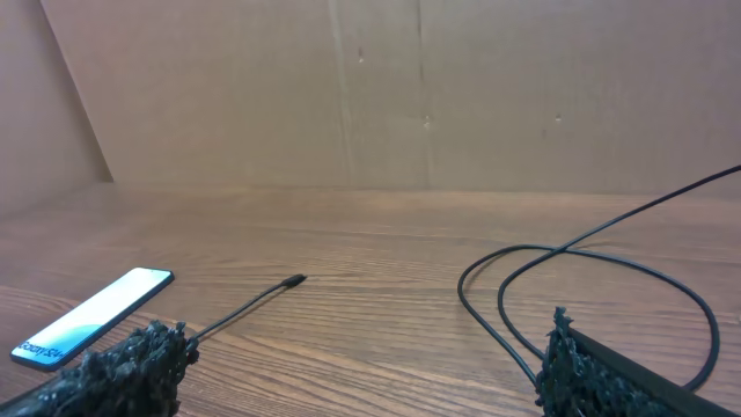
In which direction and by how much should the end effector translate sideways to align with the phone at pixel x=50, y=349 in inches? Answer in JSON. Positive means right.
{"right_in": -12.9}
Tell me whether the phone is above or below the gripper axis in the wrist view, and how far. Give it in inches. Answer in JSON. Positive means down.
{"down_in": 8.7}
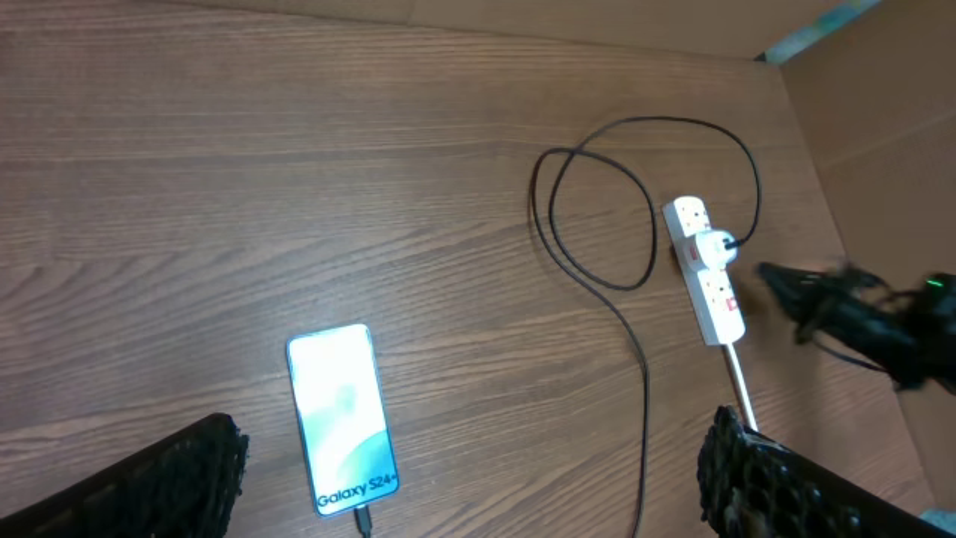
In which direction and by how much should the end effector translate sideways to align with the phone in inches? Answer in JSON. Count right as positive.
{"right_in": -5.1}
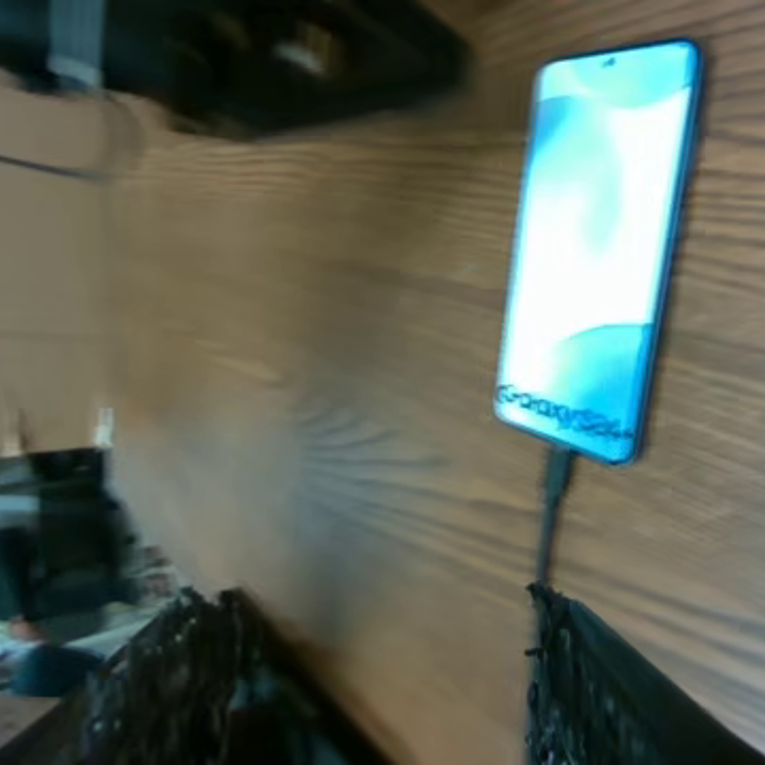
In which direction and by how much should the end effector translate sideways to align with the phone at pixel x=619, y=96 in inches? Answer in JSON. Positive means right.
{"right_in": 3.3}
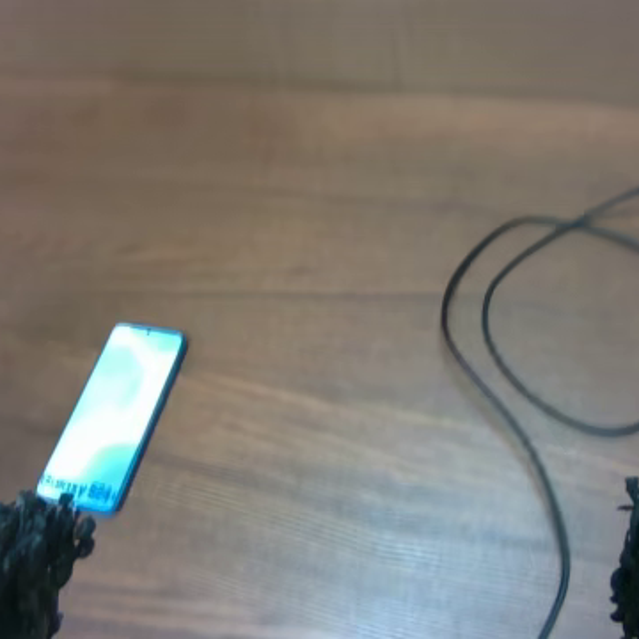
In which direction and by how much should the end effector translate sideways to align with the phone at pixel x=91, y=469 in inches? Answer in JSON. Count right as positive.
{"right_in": -8.3}
